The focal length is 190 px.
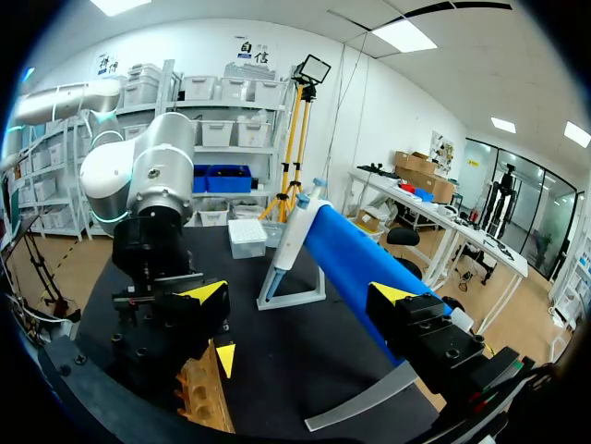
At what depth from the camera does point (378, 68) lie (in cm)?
220.8

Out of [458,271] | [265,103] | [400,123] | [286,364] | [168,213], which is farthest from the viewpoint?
[400,123]

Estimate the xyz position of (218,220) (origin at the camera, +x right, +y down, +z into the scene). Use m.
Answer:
(-0.799, 0.041, 1.806)

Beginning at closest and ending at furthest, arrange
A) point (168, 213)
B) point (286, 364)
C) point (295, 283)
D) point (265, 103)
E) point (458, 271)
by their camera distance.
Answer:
1. point (168, 213)
2. point (286, 364)
3. point (295, 283)
4. point (265, 103)
5. point (458, 271)

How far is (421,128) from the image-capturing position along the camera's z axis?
2.944 metres

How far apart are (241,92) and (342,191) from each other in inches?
78.92

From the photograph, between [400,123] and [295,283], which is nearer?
[295,283]

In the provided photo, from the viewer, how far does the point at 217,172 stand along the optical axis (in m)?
1.921

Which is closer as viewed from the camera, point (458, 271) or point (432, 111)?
point (458, 271)

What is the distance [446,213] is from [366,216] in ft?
3.182

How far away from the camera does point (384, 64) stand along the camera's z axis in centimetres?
218.7

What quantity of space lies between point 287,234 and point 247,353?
0.792 ft

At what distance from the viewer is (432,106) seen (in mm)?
2837

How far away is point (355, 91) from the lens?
7.479 feet

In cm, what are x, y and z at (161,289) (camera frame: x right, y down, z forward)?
(-14.0, 7.3, 15.1)

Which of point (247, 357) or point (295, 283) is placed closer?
point (247, 357)

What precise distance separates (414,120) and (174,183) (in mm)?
3861

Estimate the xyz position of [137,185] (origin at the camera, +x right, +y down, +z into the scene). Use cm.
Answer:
(-19.0, -3.6, 16.7)

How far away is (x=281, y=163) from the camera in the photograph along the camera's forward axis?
1708mm

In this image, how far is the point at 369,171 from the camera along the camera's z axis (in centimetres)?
215.8

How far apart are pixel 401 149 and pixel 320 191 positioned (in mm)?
3439

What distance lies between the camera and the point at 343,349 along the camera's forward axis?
0.318 metres

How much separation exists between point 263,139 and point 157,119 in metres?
1.488
